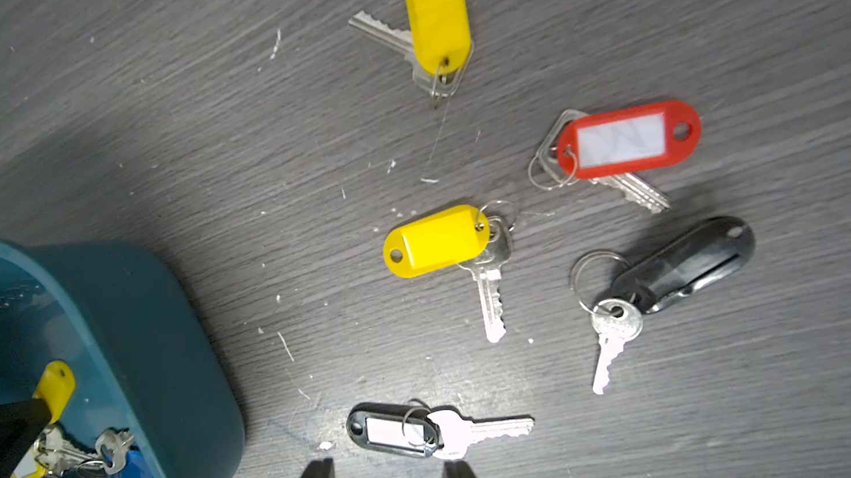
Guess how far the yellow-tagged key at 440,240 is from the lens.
Looks like 7 in.
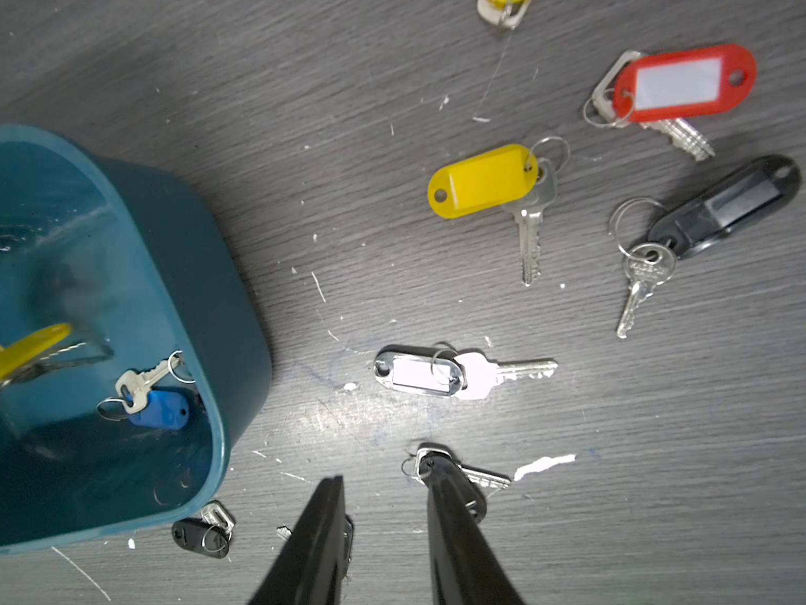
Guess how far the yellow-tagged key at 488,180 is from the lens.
Looks like 6 in.
